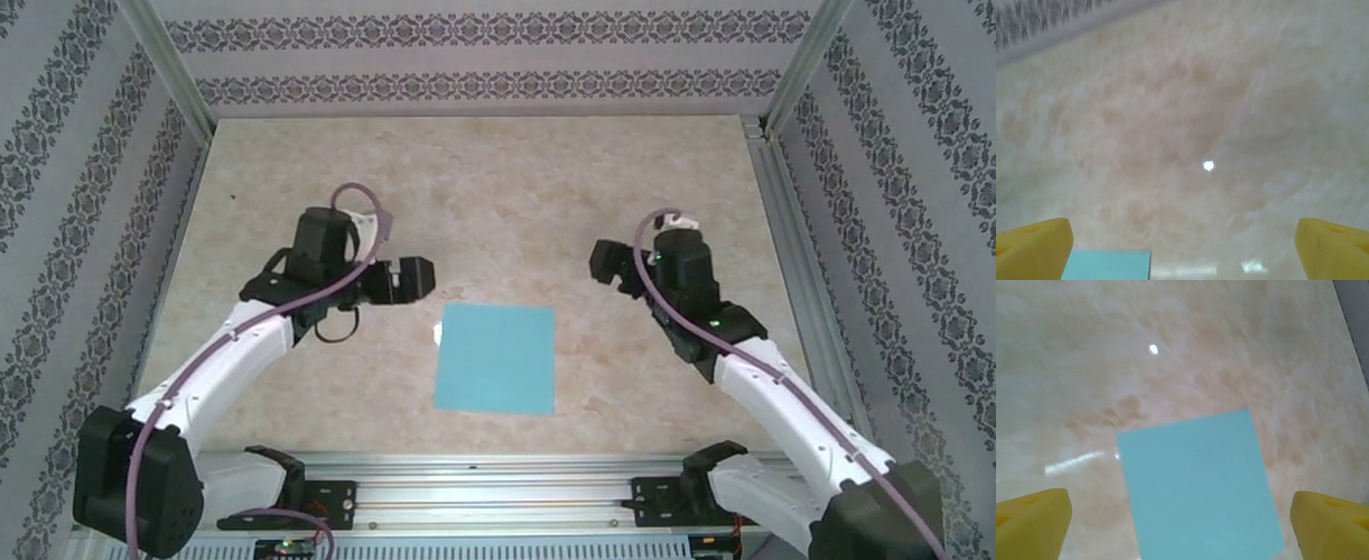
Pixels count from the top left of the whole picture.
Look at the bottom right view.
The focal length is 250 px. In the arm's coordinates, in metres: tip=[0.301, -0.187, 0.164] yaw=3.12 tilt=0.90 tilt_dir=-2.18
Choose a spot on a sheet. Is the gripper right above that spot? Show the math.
Sheet: at (1199, 485)
Spot straight below the gripper: (1082, 486)
Gap right in the picture ≈ 0.125 m
Gap up in the picture ≈ 0.000 m
Picture right, in the arm's axes = (cos(yaw), sin(yaw)) = (cos(3.12), sin(3.12)) = (-1.000, 0.022)
Picture up, in the arm's axes = (-sin(yaw), cos(yaw)) = (-0.022, -1.000)
Move = gap right × picture right + gap up × picture up = 0.125 × (-1.000, 0.022) + 0.000 × (-0.022, -1.000) = (-0.125, 0.003) m
Goal = tip + move = (0.301, -0.187) + (-0.125, 0.003) = (0.176, -0.184) m
Distance to move = √((-0.125)² + 0.003²) = 0.125 m
Lined up (within 0.02 m)? 0.125 ≥ 0.02, so no
